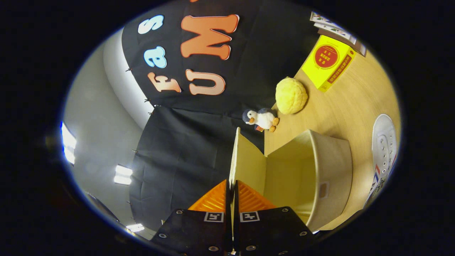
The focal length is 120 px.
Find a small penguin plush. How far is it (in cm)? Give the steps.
Pixel: (263, 118)
Endpoints: (242, 118), (279, 120)
Size in the image = sqrt((279 - 242)^2 + (120 - 118)^2) = 37 px
Real size ≈ 22.2 cm
Distance from the camera = focal length * real size / size in the image = 120 * 22.2 / 37 = 72.0 cm
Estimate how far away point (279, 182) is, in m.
0.311
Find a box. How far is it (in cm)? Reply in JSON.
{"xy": [300, 176], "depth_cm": 32.8}
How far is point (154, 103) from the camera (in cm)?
121.2
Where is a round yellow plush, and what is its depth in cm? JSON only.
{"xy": [291, 96], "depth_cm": 39.5}
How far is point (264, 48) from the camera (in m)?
0.446
